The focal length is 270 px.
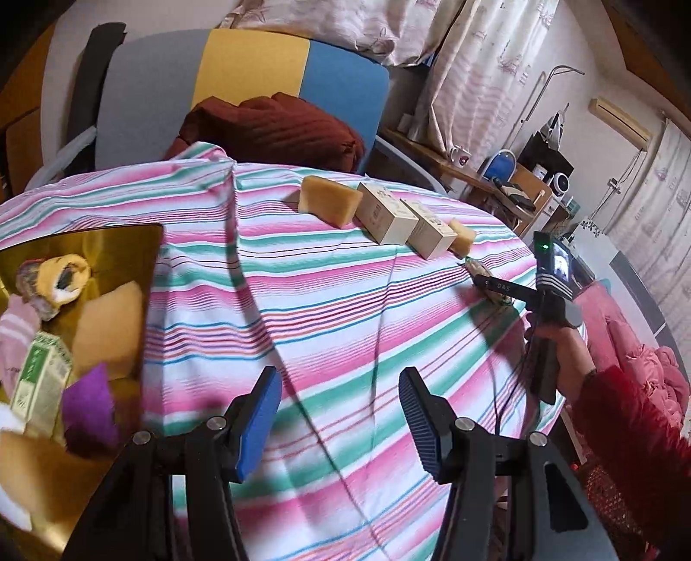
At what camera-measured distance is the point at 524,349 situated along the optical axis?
1.040 feet

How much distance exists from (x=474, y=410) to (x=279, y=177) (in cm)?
41.9

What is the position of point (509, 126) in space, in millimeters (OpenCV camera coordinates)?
(1314, -1355, 1399)

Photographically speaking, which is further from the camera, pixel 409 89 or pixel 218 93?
pixel 409 89

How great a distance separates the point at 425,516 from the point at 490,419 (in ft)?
0.420

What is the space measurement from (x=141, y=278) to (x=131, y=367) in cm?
10.2

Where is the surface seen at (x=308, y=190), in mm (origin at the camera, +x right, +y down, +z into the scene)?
(-40, -146, 324)

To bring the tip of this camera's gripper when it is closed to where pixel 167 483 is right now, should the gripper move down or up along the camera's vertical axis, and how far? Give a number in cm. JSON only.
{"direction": "down", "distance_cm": 2.0}

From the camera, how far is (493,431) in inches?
8.43

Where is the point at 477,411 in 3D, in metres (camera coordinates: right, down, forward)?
(0.138, 0.110, 0.223)

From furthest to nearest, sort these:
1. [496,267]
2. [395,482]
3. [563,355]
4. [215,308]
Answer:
[496,267] → [563,355] → [215,308] → [395,482]

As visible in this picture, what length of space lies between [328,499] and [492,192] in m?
1.473

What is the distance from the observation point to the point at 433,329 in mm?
277

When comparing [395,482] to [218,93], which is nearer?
[395,482]

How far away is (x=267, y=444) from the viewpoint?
150 mm

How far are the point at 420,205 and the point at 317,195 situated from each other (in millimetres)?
179

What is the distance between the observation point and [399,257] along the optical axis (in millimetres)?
356

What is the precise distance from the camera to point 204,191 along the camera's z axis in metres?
0.302

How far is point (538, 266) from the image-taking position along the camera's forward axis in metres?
0.260

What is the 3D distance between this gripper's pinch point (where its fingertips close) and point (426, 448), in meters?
0.065

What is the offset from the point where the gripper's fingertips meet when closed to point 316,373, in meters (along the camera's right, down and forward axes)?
(-0.017, 0.019, 0.061)

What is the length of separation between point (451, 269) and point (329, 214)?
0.205m

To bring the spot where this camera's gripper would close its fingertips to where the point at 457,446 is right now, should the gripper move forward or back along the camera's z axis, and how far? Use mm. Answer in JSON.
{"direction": "back", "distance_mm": 63}

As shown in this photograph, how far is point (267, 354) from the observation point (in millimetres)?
192

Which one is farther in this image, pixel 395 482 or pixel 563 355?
pixel 563 355

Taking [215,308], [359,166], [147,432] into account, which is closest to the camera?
[147,432]

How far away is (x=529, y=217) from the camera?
4.920ft
